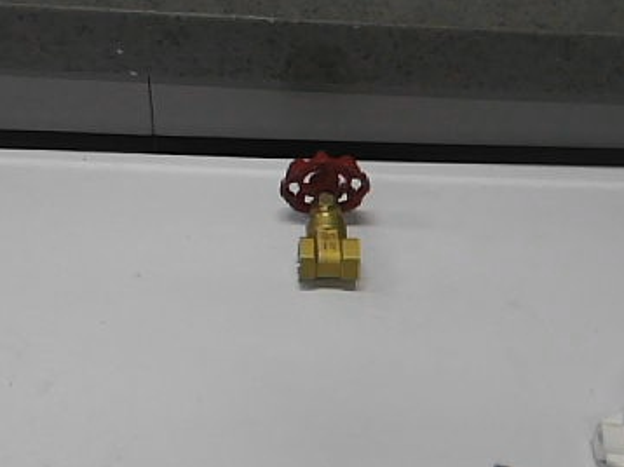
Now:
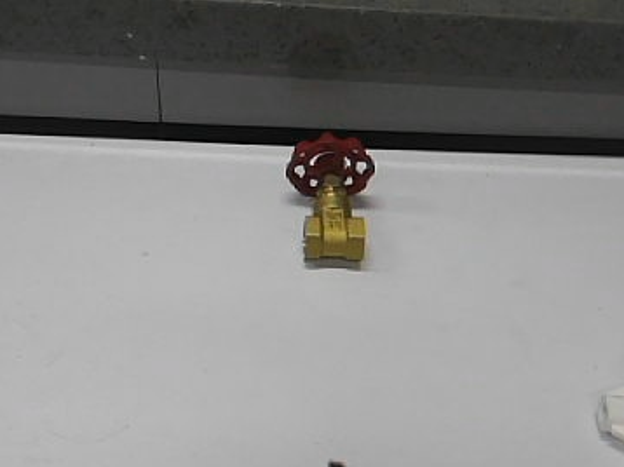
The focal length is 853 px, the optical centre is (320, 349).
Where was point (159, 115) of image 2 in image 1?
[152, 129]
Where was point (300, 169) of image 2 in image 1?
[295, 187]
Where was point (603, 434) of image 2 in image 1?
[599, 463]
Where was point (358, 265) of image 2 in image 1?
[353, 286]
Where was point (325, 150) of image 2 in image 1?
[319, 169]
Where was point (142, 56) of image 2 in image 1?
[133, 71]
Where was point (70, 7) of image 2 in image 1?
[60, 24]
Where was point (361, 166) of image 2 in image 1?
[356, 183]
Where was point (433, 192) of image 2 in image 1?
[429, 207]
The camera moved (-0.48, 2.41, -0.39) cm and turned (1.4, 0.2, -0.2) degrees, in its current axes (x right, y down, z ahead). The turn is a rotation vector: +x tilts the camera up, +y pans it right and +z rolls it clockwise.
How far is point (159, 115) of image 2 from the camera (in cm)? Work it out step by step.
In image 1: (152, 129)
Lens distortion: small
Without the rotation = (152, 129) rotated by (-1.4, -0.2, 0.2) degrees = (151, 150)
Disparity in y = 150 - 115 = 35 px
Pixels from centre = 150 - 349 = -199 px
Depth = (focal length × move down - pixels from centre × move ahead) / disparity = (853 × 2.41 - (-199) × (-0.39)) / 35 = (2055.73 - 77.61) / 35 = 1978.12 / 35 = 56.5 cm
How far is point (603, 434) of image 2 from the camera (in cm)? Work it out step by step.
In image 1: (599, 463)
Lens distortion: small
Without the rotation = (599, 463) rotated by (-1.4, -0.2, 0.2) degrees = (596, 485)
Disparity in y = 485 - 434 = 51 px
Pixels from centre = 485 - 349 = 136 px
Depth = (focal length × move down - pixels from centre × move ahead) / disparity = (853 × 2.41 - 136 × (-0.39)) / 51 = (2055.73 - (-53.04)) / 51 = 2108.77 / 51 = 41.3 cm
